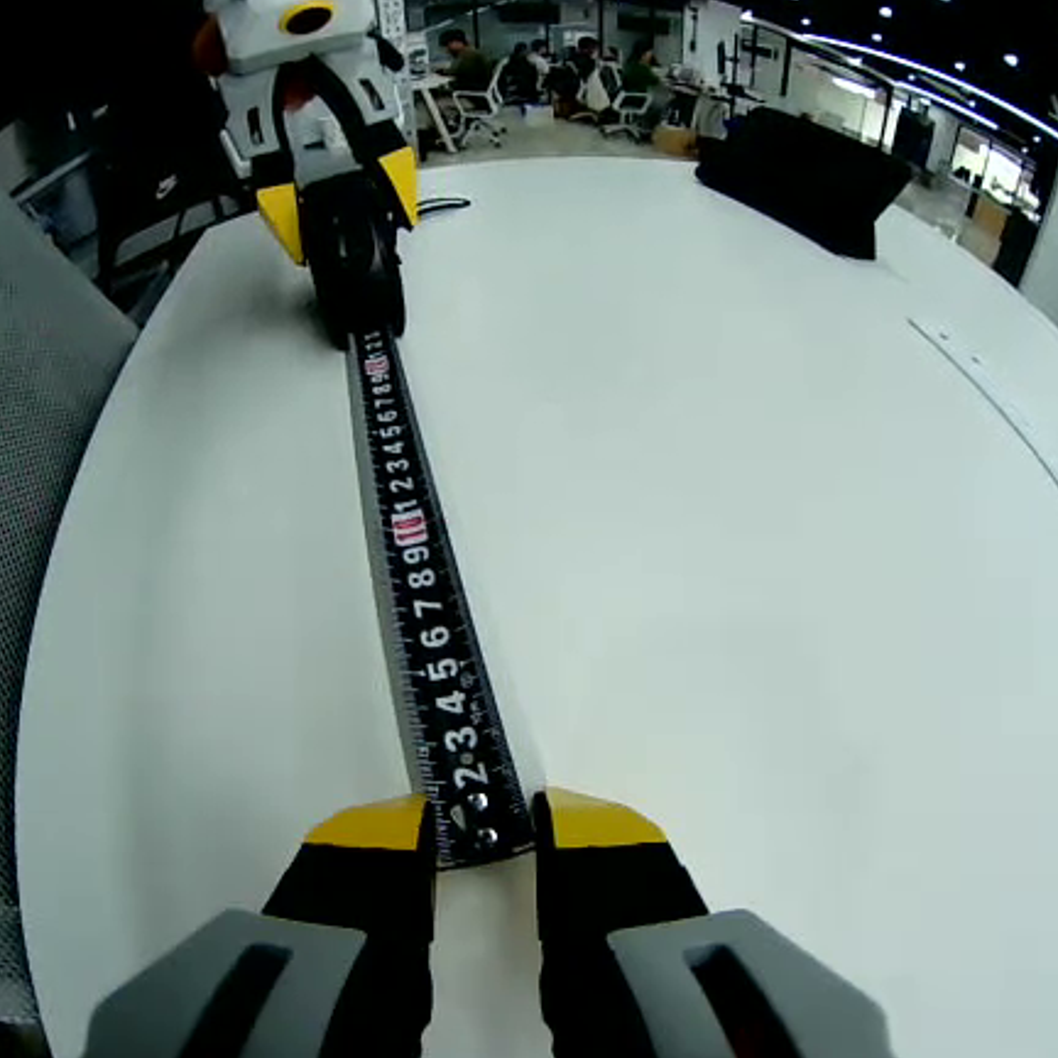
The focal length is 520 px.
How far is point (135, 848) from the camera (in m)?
0.118
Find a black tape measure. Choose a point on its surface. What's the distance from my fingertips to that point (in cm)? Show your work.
Where the fingertips would meet: at (486, 789), depth ~ 12.5 cm
Black tape measure: at (459, 753), depth ~ 11.9 cm
Ahead = object depth - fingertip depth = 11.9 - 12.5 = -0.6 cm
Right of the fingertips ~ -0.7 cm
Down from the fingertips ~ -1.3 cm
Total distance = sqrt(ahead**2 + right**2 + down**2) = sqrt((-0.6)**2 + (-0.7)**2 + (-1.3)**2) = 1.6 cm
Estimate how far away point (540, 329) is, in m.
0.254
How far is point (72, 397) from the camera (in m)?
0.253
